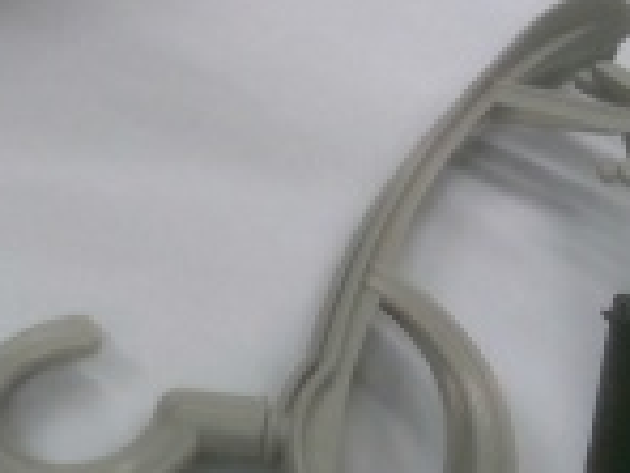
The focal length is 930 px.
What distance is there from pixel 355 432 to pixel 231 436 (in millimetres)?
37

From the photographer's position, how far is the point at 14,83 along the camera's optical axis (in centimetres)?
34.4

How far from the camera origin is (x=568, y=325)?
290mm

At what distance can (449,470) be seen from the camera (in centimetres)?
22.5

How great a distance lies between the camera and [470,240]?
0.31 metres

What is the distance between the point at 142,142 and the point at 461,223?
0.11 meters

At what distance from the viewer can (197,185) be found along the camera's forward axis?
0.32 metres

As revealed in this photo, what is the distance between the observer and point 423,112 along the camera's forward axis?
36.2 cm

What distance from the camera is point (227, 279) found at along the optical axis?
28.5cm

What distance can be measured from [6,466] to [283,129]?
0.562 ft

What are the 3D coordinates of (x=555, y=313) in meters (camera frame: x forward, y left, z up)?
(0.294, -0.072, -0.024)

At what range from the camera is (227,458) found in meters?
0.23

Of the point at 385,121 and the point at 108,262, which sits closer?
the point at 108,262

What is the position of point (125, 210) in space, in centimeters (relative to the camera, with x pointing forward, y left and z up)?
(30.1, 6.3, 0.8)

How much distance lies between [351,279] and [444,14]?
0.617 ft

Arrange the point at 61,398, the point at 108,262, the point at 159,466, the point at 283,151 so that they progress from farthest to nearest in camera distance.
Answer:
the point at 283,151 → the point at 108,262 → the point at 61,398 → the point at 159,466

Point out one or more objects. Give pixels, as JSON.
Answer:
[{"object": "flat hanger", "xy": [359, 325]}]

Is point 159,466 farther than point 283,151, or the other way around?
point 283,151
